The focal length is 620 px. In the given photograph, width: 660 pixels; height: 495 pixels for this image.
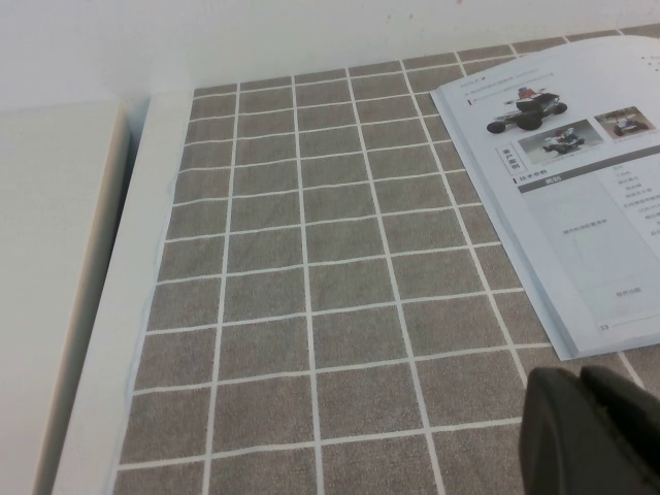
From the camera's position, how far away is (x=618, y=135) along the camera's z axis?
0.41 meters

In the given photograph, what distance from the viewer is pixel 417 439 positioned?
0.28 m

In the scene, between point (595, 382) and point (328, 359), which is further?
point (328, 359)

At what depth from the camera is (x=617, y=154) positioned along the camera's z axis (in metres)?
0.40

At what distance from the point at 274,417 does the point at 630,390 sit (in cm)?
21.6

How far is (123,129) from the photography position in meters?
0.55

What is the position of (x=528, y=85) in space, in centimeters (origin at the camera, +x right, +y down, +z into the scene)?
(15.6, -13.2, 48.3)

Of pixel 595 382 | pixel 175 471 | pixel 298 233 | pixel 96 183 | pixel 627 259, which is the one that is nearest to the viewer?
pixel 595 382

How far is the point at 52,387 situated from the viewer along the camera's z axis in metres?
0.33

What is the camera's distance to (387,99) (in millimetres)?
518

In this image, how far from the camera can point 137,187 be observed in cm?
45.5

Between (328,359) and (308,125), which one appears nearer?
(328,359)

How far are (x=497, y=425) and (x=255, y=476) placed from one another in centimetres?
11.0

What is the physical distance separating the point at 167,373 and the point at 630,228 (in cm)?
26.4

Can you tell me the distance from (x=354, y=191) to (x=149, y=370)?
18.2 centimetres

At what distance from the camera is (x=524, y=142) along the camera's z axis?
17.01 inches

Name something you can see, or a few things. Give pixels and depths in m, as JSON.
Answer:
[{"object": "pale slab", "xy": [52, 259], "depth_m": 0.405}]

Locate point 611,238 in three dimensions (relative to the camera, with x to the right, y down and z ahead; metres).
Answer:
(0.158, -0.009, 0.349)
